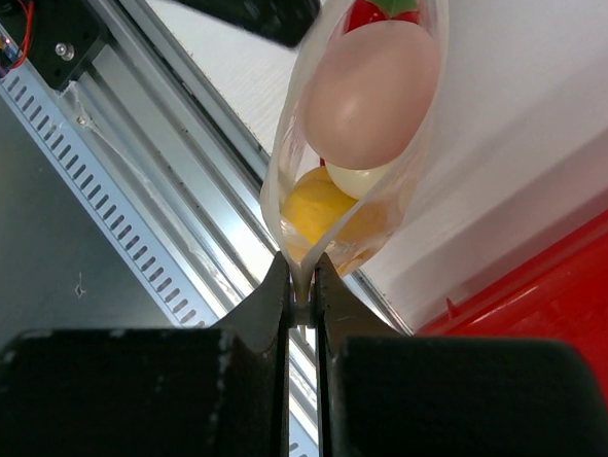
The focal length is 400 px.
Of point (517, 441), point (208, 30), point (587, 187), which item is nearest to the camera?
point (517, 441)

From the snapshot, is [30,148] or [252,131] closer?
[252,131]

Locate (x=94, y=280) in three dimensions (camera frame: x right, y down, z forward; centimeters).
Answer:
(-18.6, 4.6, 35.5)

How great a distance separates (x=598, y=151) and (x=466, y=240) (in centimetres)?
9.2

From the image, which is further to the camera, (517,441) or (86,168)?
(86,168)

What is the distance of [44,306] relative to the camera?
0.374m

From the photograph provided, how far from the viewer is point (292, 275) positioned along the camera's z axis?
13.7 cm

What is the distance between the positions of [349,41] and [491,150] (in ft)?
0.494

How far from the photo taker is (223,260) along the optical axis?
31.7 cm

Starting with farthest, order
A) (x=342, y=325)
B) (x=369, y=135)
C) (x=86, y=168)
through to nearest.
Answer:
1. (x=86, y=168)
2. (x=369, y=135)
3. (x=342, y=325)

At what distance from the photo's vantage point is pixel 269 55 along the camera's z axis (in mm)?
286

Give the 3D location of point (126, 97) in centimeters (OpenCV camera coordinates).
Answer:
(-14.3, -10.5, 32.1)

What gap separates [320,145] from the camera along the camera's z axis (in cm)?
14.9

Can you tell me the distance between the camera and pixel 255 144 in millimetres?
298

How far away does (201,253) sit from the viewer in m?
0.322

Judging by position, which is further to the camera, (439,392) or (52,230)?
(52,230)

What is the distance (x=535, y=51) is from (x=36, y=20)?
374mm

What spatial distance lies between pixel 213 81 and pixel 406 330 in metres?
0.231

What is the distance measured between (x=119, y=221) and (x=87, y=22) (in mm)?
159

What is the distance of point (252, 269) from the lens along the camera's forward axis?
311 mm

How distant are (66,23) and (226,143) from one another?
0.539 ft

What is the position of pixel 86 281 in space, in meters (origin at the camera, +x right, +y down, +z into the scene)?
(-0.193, 0.047, 0.357)

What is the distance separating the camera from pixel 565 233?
9.82 inches
